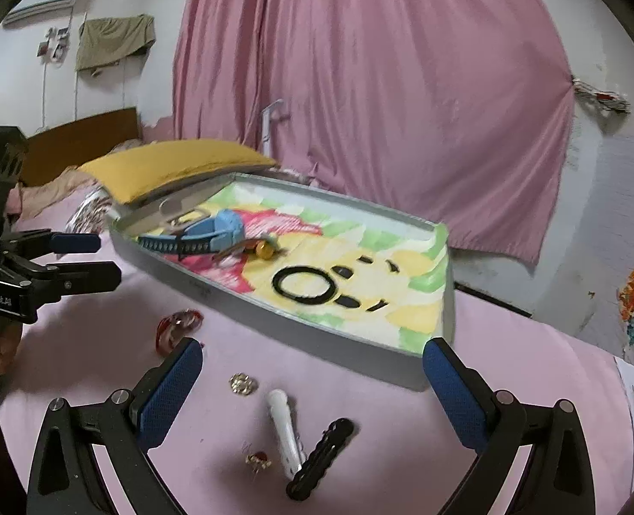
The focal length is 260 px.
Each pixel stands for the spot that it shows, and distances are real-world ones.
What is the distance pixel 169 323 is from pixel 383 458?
0.601ft

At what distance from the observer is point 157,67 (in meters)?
1.54

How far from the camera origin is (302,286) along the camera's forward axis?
0.24 m

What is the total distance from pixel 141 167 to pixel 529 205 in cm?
149.4

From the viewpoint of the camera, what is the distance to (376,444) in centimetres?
12.6

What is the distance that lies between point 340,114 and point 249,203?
104.6 centimetres

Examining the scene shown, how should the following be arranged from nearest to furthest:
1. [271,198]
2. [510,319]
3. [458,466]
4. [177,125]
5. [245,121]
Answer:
1. [458,466]
2. [510,319]
3. [271,198]
4. [245,121]
5. [177,125]

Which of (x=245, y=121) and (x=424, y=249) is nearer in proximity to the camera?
(x=424, y=249)

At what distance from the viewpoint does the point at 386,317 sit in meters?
0.22

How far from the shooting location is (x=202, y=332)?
183 millimetres

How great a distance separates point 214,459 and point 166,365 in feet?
0.27

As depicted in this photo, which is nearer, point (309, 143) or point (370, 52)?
point (370, 52)

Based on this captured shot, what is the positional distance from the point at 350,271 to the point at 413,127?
1.07m

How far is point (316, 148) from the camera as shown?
1.35 metres

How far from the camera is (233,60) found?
1.20 meters

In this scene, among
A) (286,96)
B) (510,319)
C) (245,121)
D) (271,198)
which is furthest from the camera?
(245,121)

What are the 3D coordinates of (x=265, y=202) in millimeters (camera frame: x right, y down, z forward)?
(-81, -88, 405)

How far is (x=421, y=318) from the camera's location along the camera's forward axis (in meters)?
0.21

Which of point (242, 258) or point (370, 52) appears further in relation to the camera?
point (370, 52)

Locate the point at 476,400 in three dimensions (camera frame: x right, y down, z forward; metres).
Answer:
(0.049, 0.043, 0.060)

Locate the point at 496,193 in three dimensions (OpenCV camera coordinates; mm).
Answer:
(826, -299, 986)

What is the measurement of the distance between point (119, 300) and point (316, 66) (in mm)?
1378

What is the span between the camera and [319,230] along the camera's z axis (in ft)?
1.13
